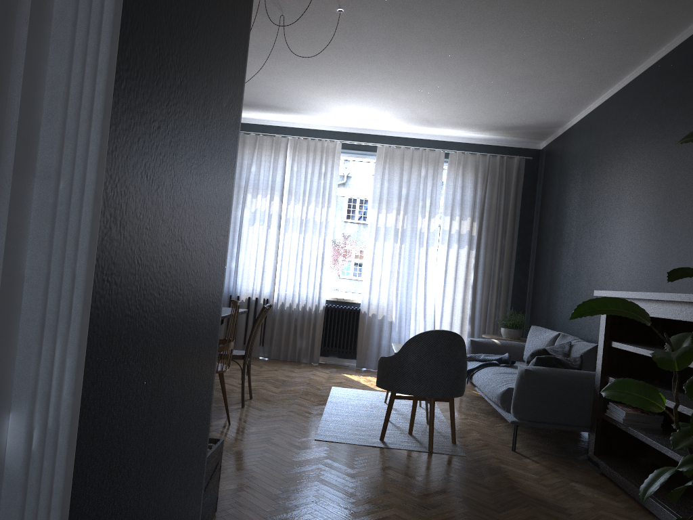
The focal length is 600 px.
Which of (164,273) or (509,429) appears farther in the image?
(509,429)

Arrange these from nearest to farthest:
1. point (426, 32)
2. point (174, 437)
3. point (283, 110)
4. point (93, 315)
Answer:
point (93, 315) → point (174, 437) → point (426, 32) → point (283, 110)

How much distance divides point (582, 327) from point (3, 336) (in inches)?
214

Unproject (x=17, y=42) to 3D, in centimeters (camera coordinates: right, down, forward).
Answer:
(-44, -31, 81)

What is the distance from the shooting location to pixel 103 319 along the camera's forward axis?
112cm

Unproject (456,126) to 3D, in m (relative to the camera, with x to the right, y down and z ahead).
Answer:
(1.29, -1.69, 7.07)

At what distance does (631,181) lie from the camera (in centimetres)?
479

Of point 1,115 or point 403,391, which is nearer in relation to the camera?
point 1,115

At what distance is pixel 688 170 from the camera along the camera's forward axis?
154 inches

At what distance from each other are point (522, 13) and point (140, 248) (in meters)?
3.68

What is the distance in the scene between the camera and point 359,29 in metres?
4.61

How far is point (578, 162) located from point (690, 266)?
8.41 ft

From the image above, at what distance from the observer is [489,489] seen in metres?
3.31

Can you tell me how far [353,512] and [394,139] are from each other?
18.4 ft

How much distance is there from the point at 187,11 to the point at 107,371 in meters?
0.85

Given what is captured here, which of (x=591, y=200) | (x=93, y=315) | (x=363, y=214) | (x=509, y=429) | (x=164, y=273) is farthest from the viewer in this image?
(x=363, y=214)

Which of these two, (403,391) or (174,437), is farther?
(403,391)

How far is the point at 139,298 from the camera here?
1293 millimetres

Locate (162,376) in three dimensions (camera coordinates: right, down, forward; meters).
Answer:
(-0.46, 0.27, 1.50)

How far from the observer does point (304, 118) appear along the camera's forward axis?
24.3 ft

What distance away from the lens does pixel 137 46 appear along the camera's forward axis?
116 centimetres

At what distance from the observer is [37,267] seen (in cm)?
86

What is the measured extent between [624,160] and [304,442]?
3439 millimetres
